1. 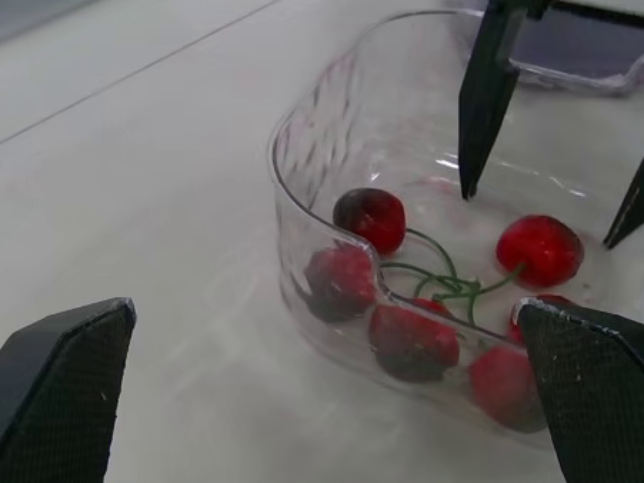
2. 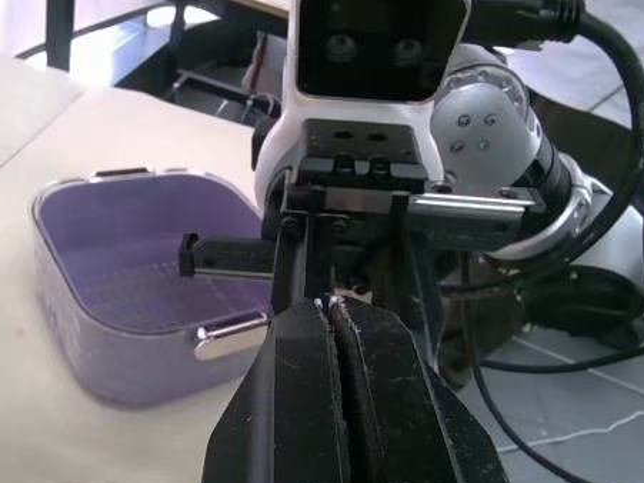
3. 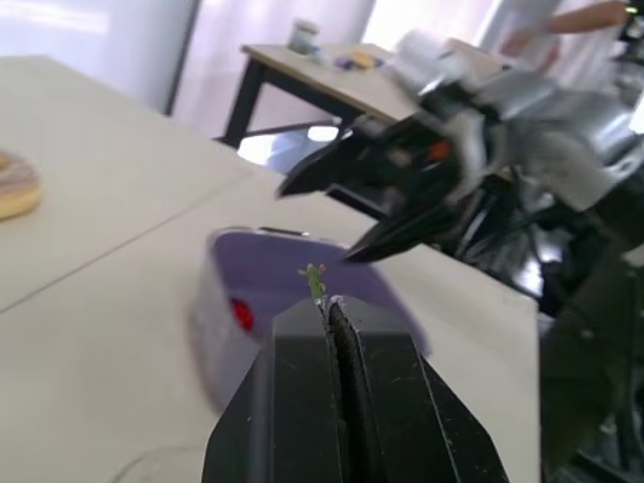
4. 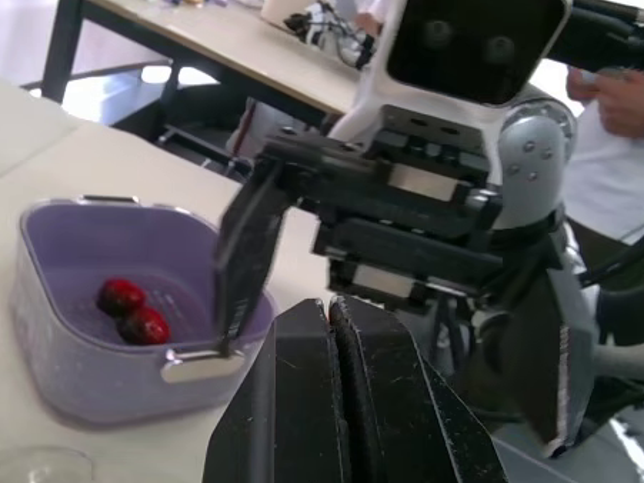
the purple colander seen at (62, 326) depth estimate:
0.270 meters
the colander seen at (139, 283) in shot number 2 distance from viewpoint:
0.391 meters
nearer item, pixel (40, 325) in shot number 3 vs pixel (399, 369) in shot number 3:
pixel (399, 369) in shot number 3
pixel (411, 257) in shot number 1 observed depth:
0.248 meters
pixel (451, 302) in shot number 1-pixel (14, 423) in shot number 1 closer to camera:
pixel (14, 423) in shot number 1
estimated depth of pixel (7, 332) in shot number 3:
0.350 meters
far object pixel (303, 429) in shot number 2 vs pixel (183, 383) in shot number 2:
pixel (183, 383) in shot number 2
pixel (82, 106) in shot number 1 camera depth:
0.322 meters
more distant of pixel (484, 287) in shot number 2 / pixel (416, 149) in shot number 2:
pixel (484, 287) in shot number 2
